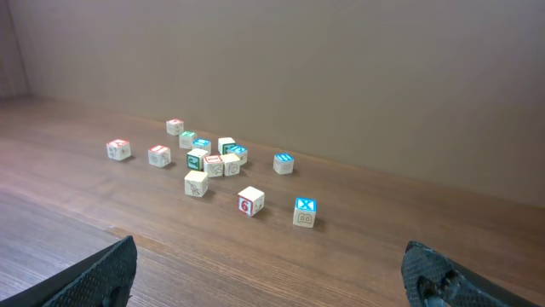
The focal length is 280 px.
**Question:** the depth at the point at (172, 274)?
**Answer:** Estimated at 0.309 m.

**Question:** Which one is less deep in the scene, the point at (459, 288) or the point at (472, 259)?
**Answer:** Going with the point at (459, 288).

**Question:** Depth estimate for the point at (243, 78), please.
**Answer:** The depth is 0.632 m.

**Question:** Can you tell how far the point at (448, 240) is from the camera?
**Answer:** The camera is 0.409 m from the point at (448, 240).

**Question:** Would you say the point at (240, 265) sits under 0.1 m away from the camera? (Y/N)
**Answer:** N.

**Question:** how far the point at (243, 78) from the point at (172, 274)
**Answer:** Estimated: 0.448 m.

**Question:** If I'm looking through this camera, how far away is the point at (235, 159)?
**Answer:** Its depth is about 0.517 m.

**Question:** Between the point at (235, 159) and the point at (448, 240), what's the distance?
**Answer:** Around 0.368 m, point to point.

